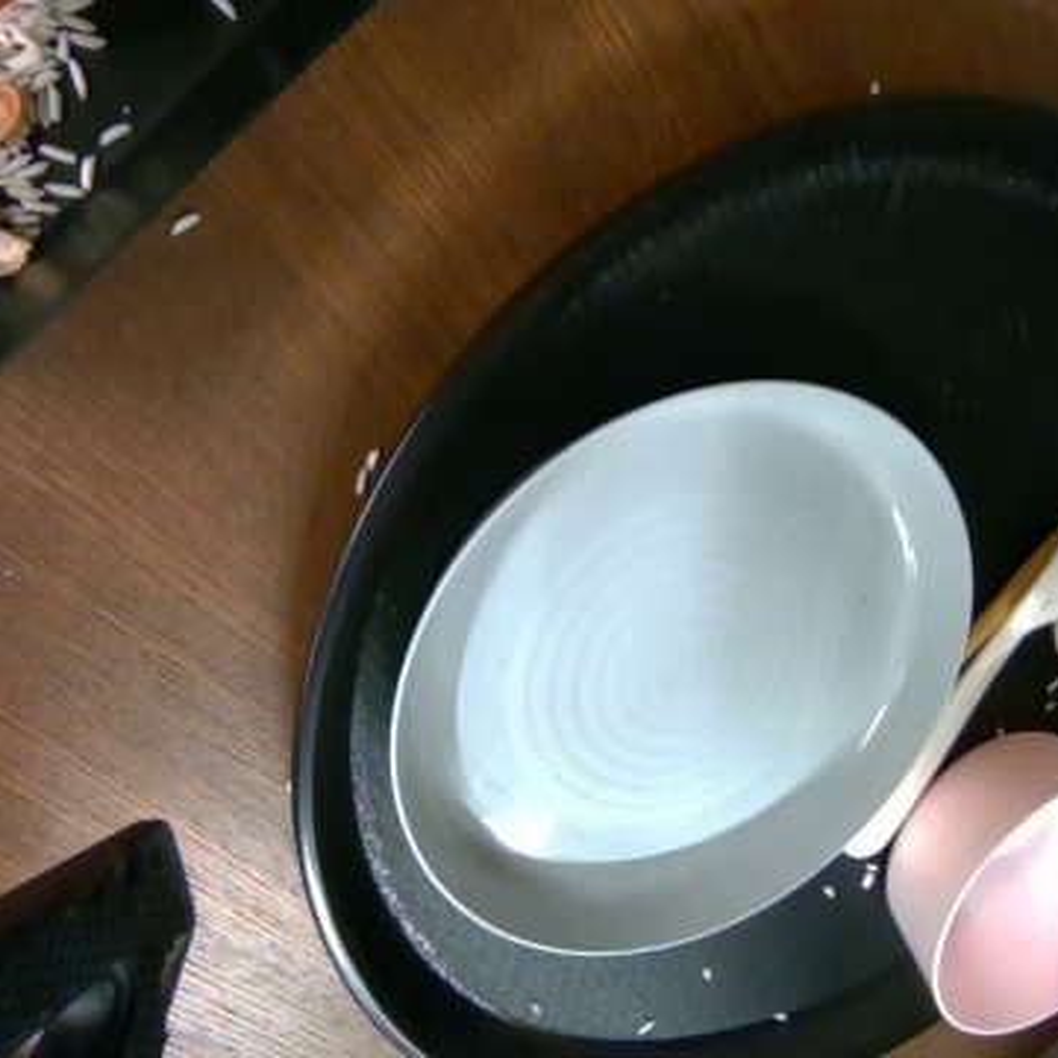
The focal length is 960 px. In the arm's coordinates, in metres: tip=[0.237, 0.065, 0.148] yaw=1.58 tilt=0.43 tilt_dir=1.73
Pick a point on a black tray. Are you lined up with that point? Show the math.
Black tray: pixel (933, 254)
Where the gripper would land: (398, 456)
Error right in the picture ~ 0.156 m
Error up in the picture ~ 0.037 m
Picture right, in the arm's axes = (cos(yaw), sin(yaw)) = (cos(1.58), sin(1.58)) = (-0.009, 1.000)
Picture up, in the arm's axes = (-sin(yaw), cos(yaw)) = (-1.000, -0.009)
Move = error right * picture right + error up * picture up = 0.156 * (-0.009, 1.000) + 0.037 * (-1.000, -0.009) = (-0.038, 0.156) m
Goal = tip + move = (0.237, 0.065) + (-0.038, 0.156) = (0.199, 0.221) m
Distance to move = sqrt((-0.038)**2 + 0.156**2) = 0.161 m
Lined up (within 0.02 m)? 0.161 >= 0.02, so no
